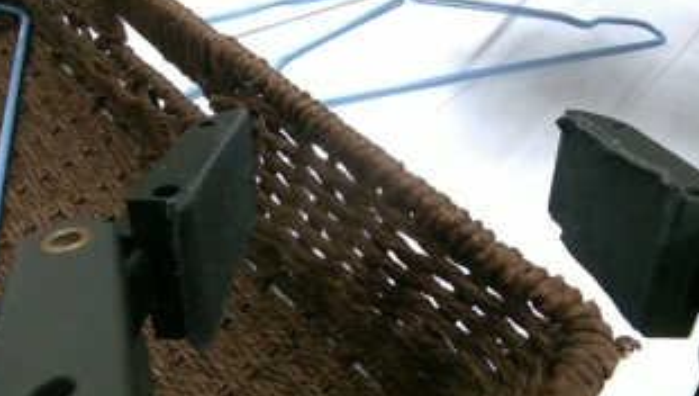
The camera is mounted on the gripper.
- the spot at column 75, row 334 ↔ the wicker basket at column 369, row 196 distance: 9.6 centimetres
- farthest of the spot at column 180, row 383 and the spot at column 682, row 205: the spot at column 180, row 383
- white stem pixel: no white stem visible
